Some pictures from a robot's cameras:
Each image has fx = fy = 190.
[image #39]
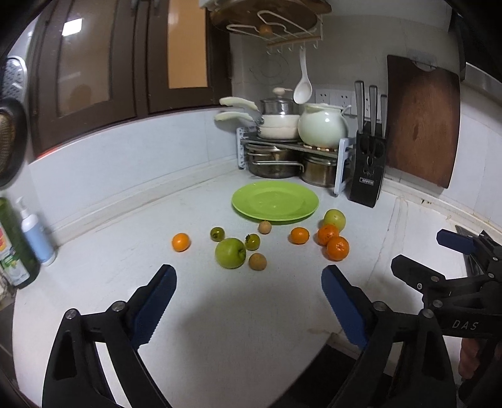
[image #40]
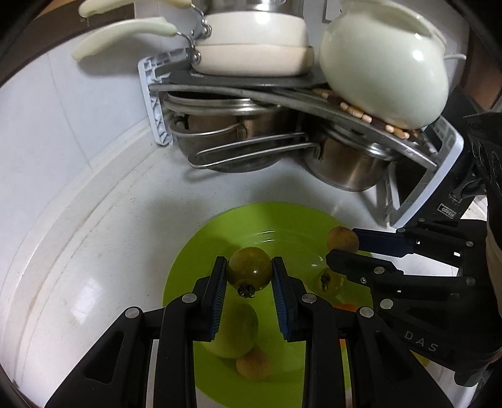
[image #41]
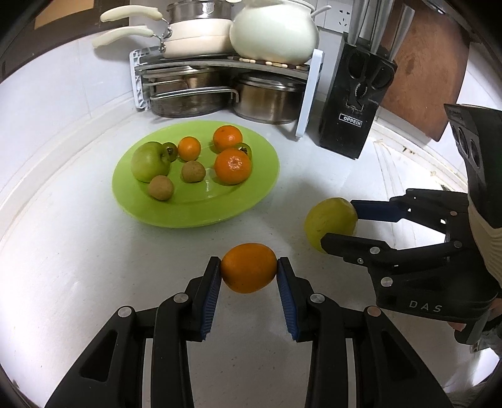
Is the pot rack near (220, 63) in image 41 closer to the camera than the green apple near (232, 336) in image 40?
No
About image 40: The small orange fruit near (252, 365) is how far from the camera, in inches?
4.5
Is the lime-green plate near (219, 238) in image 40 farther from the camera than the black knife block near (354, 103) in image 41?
No
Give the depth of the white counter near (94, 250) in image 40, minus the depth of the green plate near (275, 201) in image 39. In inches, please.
-12.4
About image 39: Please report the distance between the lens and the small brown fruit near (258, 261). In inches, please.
11.7
